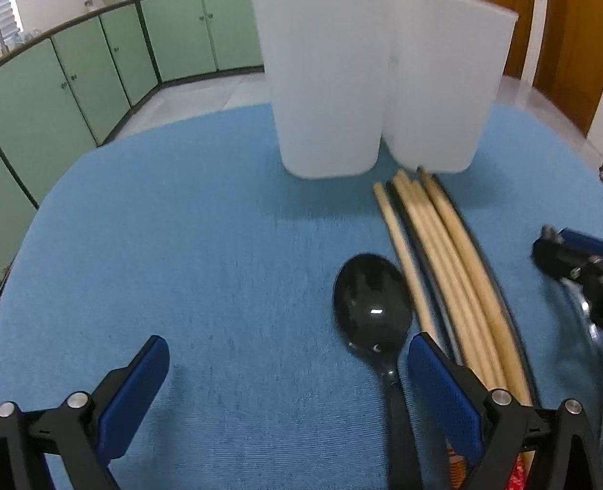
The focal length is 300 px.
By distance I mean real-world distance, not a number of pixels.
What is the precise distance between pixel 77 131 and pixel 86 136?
7.3cm

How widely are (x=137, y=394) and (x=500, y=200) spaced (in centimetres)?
22.0

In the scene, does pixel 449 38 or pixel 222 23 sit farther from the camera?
pixel 222 23

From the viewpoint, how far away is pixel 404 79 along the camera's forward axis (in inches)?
5.65

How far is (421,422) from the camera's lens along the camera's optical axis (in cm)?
9.3

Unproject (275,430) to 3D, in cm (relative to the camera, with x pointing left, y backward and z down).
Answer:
(0.9, -9.6, 7.0)

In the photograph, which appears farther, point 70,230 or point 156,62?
point 156,62

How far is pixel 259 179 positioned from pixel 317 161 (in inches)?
1.55

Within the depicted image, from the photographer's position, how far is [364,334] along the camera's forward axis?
0.364ft

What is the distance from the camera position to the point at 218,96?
152.5 cm

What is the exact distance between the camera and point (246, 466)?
0.285 feet

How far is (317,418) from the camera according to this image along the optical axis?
98mm

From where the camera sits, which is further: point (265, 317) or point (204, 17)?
point (204, 17)

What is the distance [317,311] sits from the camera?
5.01 inches

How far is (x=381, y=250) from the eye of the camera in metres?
0.15

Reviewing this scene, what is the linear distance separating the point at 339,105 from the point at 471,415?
0.488 feet

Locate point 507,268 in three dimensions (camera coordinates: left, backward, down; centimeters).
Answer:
(-11.3, -13.4, 1.2)
